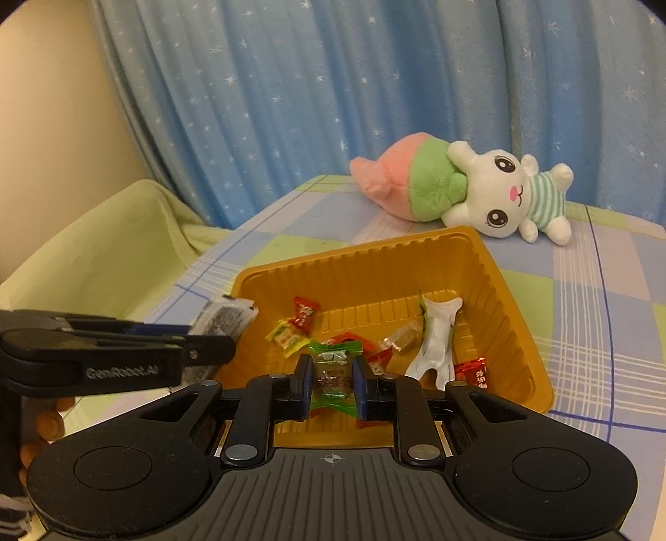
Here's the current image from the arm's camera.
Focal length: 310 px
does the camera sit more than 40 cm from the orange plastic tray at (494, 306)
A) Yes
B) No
B
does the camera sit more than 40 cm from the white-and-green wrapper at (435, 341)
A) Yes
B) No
B
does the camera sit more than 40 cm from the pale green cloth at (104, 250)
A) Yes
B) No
A
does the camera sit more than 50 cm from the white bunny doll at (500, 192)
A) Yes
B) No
B
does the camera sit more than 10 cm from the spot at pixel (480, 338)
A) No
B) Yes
B
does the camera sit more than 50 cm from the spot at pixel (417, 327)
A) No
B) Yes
A
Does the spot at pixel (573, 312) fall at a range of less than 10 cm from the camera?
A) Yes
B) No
B
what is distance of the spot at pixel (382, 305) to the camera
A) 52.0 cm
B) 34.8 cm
B
